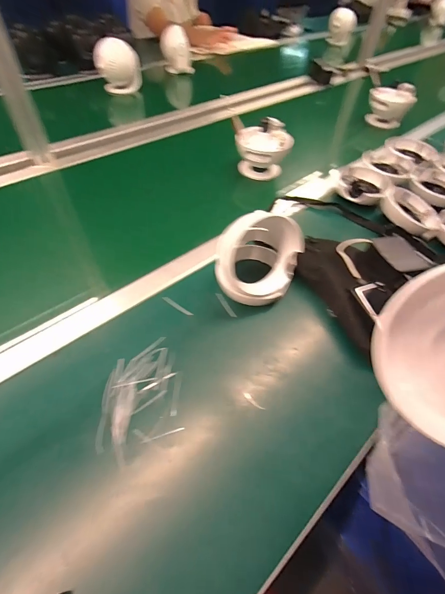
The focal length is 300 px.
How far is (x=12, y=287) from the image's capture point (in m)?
0.859

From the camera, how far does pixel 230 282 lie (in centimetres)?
44.4

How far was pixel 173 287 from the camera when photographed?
48.5 centimetres

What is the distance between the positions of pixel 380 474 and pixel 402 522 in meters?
0.042

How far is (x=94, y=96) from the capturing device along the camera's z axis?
1184 mm

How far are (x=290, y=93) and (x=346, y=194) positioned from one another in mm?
751

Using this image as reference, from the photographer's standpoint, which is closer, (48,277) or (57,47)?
(48,277)

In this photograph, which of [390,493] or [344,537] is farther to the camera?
[344,537]

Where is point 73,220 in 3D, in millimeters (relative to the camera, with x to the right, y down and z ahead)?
(-426, -219, 843)

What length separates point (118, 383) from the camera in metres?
0.373

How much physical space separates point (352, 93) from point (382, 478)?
1.687 meters

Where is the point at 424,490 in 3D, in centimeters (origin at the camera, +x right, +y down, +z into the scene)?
(20.5, 19.6, 30.0)

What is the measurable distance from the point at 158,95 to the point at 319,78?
0.968 metres

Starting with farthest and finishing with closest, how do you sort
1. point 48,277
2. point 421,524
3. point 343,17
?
point 343,17 → point 48,277 → point 421,524

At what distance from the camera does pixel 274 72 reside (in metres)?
1.720

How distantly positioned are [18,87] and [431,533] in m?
0.945

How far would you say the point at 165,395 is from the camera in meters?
0.368

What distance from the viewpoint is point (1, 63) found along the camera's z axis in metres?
0.561

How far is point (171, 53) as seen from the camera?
1.113 meters

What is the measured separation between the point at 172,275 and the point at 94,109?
1099 millimetres

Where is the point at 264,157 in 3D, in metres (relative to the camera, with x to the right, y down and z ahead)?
(0.093, -0.307, 0.652)

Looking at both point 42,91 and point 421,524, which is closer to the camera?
point 421,524

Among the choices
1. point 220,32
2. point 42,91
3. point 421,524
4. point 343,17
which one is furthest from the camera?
point 343,17
